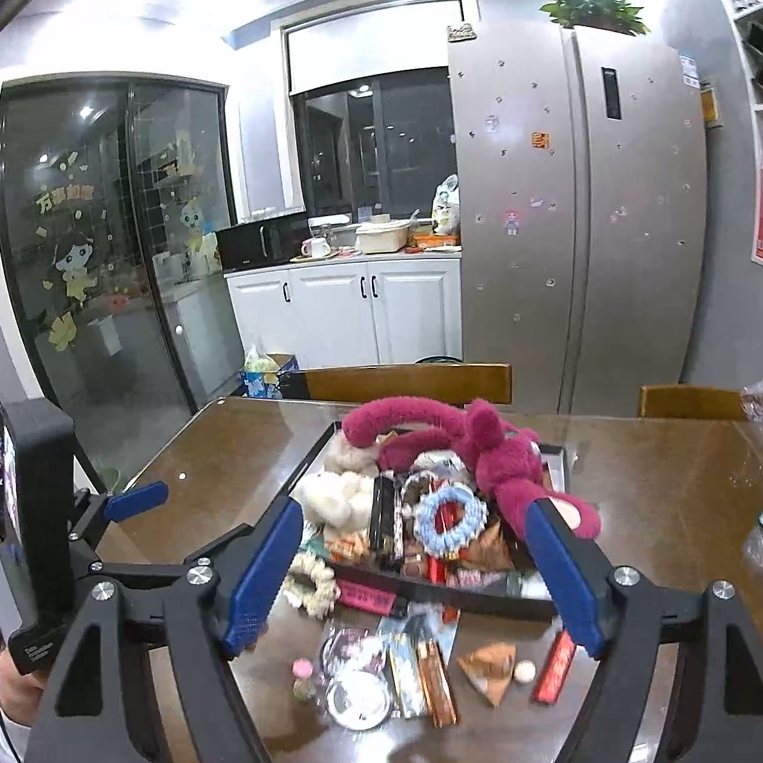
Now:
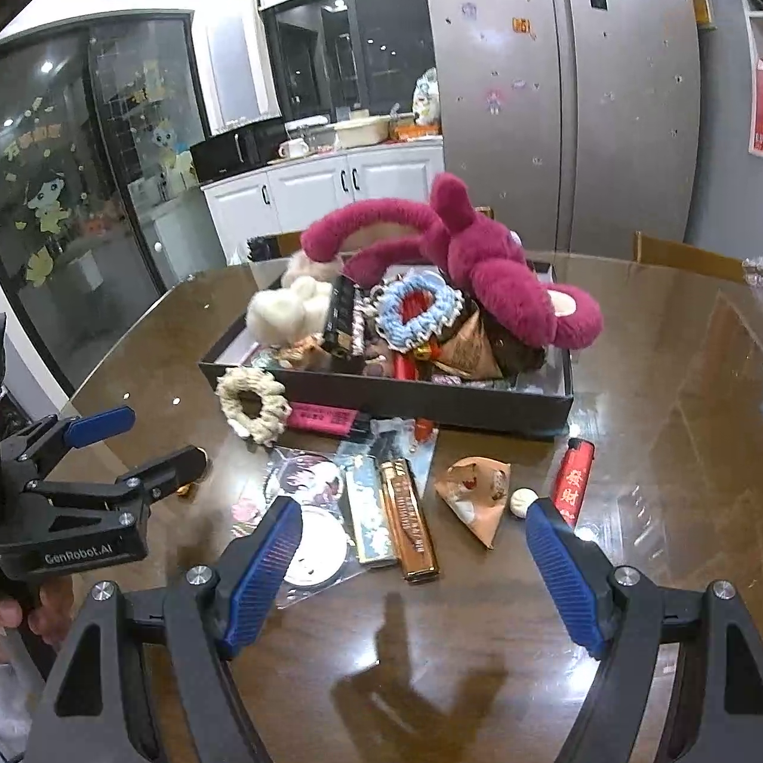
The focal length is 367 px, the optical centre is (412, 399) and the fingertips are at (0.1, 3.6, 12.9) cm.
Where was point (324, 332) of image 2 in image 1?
[370, 535]
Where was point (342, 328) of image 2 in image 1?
[386, 533]
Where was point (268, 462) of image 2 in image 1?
[321, 633]
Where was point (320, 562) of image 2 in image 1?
[369, 712]
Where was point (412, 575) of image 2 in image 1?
[440, 723]
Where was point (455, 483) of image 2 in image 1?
[475, 668]
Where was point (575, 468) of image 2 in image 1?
[565, 647]
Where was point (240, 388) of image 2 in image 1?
[297, 573]
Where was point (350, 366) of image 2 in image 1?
[392, 565]
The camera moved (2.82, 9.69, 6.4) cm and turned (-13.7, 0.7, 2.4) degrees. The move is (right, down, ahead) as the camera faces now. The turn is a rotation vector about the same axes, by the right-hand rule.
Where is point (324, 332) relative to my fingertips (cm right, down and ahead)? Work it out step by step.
Match in image 1: (370, 535)
Lens distortion: too large to triangulate
Estimated depth ≈ 26.7 cm
Right of the camera ≈ -6.6 cm
Down from the camera ≈ -5.1 cm
Offset = (right, down, depth) - fingertips = (-6.6, -5.1, 26.7) - (0.1, 3.6, 12.9) = (-6.7, -8.7, 13.8) cm
Would closing now pinch that exact spot? no
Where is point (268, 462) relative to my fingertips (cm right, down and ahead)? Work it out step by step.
Match in image 1: (321, 633)
Lens distortion: too large to triangulate
Estimated depth ≈ 25.6 cm
Right of the camera ≈ -10.7 cm
Down from the camera ≈ 4.7 cm
Offset = (right, down, depth) - fingertips = (-10.7, 4.7, 25.6) - (0.1, 3.6, 12.9) = (-10.8, 1.1, 12.7) cm
Would closing now pinch that exact spot? no
